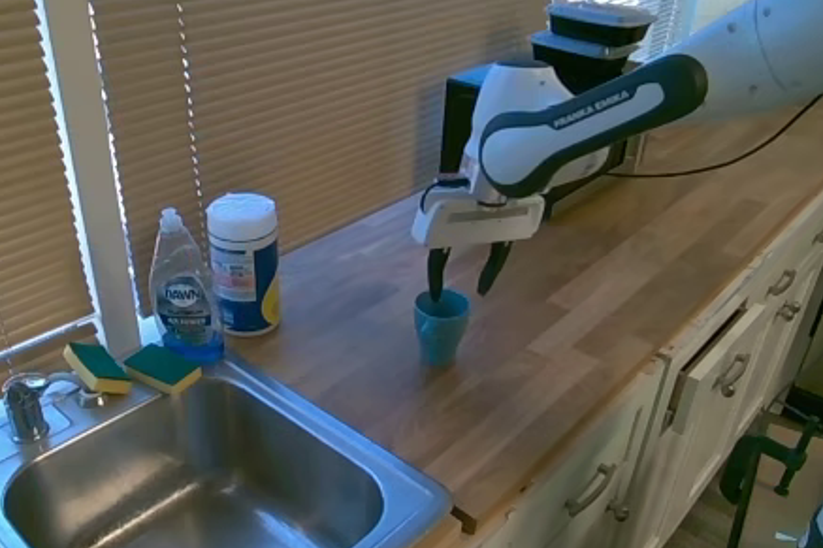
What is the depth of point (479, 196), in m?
1.003
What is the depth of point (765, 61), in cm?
69.0
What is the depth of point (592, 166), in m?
0.911
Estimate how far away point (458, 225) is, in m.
1.029
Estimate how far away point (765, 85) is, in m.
0.706
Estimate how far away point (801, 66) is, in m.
0.676
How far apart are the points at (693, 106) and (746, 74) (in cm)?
5.0
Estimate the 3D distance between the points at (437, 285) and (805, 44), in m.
0.532
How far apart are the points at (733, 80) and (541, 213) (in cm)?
37.7
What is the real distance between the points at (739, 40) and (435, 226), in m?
0.413
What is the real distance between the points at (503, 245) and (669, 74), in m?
0.399
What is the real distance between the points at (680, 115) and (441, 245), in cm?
36.5
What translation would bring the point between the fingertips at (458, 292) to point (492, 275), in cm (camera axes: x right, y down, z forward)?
4.8, -2.5, -0.8
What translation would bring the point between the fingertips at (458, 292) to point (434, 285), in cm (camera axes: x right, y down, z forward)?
-4.2, -1.1, -3.4
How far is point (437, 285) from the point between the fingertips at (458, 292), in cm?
5.8
